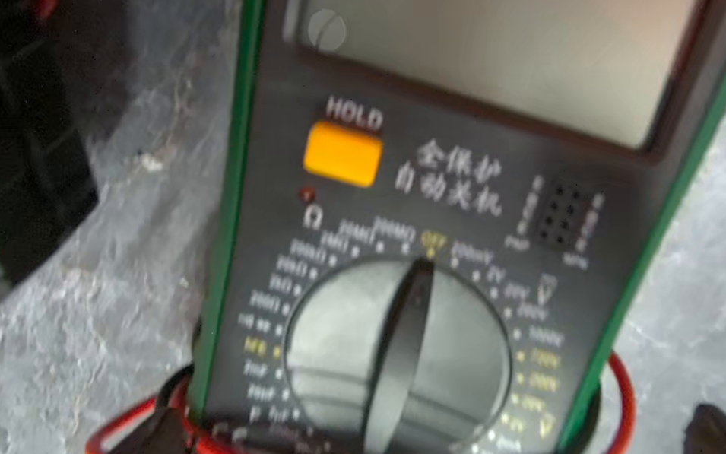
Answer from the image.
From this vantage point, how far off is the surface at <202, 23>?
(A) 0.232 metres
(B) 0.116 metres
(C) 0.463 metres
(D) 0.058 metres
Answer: B
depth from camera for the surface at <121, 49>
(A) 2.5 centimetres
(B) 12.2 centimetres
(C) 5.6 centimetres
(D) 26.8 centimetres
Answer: B
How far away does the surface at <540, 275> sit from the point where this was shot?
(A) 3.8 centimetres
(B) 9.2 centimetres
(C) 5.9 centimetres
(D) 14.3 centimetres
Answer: B
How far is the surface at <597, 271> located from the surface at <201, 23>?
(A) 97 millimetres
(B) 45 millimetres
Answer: A
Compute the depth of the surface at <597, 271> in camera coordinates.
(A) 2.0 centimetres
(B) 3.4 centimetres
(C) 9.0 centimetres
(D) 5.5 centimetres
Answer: C
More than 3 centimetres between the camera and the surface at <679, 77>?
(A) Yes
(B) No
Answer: A
